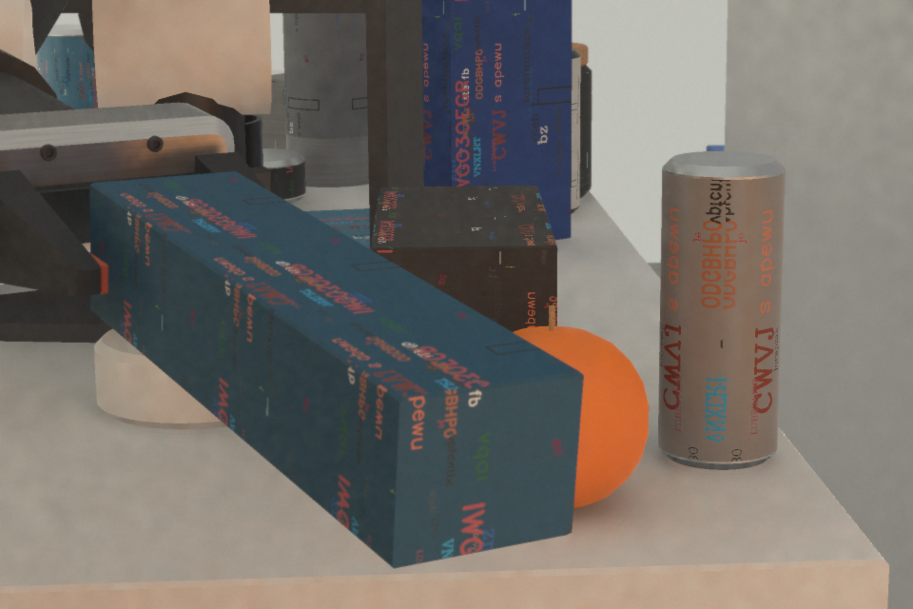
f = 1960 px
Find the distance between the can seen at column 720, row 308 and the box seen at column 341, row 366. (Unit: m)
0.442 meters.

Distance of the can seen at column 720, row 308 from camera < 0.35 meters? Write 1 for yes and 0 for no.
0

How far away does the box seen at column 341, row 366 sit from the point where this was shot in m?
0.419 meters.

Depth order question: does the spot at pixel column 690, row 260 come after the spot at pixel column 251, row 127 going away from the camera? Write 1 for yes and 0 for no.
0

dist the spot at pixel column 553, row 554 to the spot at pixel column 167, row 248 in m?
0.300 meters.

